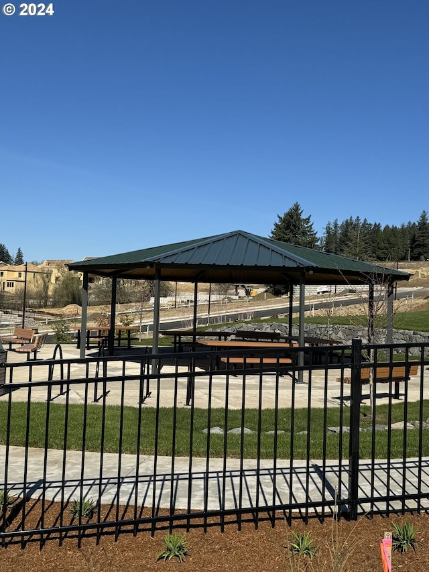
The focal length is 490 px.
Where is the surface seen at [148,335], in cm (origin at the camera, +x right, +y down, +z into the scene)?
(-384, 288, 2859)

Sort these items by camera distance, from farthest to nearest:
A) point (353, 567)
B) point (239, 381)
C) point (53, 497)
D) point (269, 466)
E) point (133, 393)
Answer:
point (239, 381)
point (133, 393)
point (269, 466)
point (53, 497)
point (353, 567)

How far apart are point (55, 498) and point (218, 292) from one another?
65.5 metres

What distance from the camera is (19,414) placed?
7.66 meters

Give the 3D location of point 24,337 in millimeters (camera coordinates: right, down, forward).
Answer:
(-5957, 1618, 15430)

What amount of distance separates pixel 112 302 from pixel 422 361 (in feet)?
43.5

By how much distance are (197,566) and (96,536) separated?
83 centimetres

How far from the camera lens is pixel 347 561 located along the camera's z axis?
10.3ft

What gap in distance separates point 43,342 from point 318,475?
10391 mm

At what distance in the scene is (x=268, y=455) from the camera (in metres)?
5.67

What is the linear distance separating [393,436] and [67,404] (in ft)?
16.6

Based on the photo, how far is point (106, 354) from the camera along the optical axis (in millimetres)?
16125

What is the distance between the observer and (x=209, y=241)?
14086mm

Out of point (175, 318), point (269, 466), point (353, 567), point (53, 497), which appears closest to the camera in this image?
point (353, 567)

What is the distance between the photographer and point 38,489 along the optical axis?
438 cm

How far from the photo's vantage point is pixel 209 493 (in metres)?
4.30

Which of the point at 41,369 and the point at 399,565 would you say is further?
the point at 41,369

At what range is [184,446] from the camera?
6.07 metres

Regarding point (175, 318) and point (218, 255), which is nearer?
point (218, 255)

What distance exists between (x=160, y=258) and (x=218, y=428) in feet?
19.9

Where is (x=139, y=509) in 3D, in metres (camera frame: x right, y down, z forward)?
(-0.60, 1.78, 3.93)

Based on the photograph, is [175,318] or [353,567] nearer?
[353,567]

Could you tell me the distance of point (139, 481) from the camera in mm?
4645
